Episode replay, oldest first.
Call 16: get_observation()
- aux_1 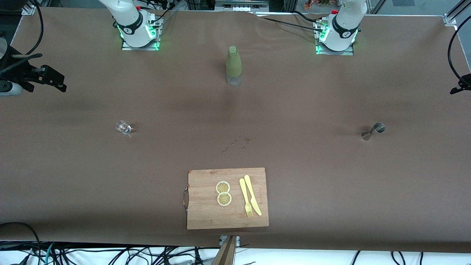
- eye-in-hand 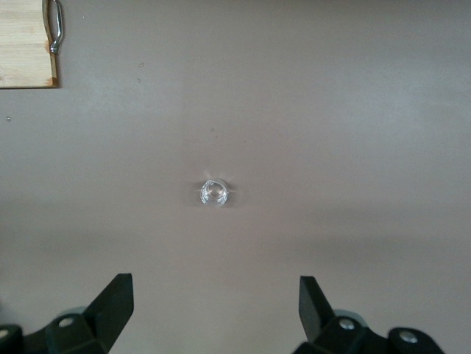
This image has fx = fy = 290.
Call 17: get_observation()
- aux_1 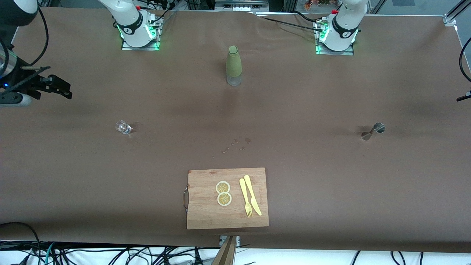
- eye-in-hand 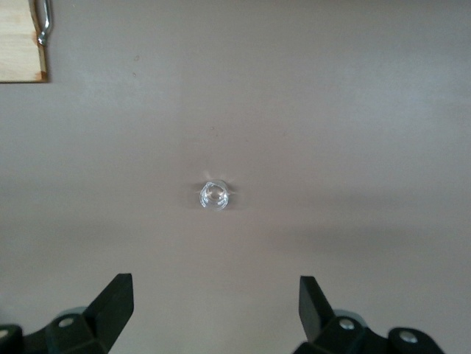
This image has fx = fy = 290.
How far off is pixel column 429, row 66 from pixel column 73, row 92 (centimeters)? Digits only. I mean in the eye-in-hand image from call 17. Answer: 64.0
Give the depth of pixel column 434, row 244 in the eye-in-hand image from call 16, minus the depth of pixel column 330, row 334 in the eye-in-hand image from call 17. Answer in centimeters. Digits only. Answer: 48.9
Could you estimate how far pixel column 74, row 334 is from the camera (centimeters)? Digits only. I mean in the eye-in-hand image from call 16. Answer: 10.5
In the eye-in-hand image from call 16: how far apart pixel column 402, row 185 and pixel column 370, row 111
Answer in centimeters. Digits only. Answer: 16.4
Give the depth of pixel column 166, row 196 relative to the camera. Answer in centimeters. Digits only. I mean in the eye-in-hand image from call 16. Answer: 57.3
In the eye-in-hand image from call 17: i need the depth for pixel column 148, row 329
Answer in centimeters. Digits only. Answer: 59.6
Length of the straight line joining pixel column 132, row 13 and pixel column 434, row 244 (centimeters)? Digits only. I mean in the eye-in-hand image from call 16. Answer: 75.7
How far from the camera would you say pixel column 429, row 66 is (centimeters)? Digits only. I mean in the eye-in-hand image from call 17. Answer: 50.3
